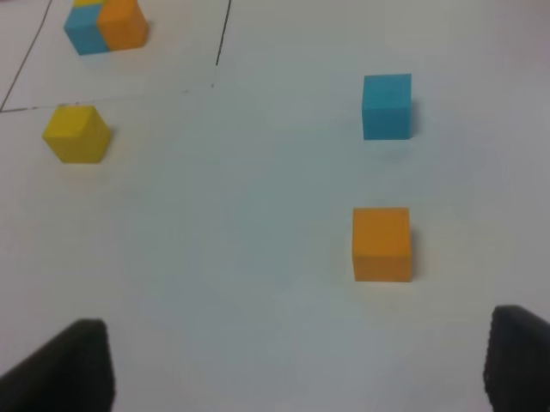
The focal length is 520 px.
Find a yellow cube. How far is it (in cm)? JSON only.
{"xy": [78, 132], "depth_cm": 48.7}
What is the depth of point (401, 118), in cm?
44.0
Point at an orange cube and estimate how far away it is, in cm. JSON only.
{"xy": [382, 245], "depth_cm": 35.9}
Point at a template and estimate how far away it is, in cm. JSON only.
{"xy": [104, 26], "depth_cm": 59.5}
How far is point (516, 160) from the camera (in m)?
0.428
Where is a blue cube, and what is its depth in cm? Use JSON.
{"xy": [387, 105], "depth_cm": 43.4}
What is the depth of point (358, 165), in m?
0.454
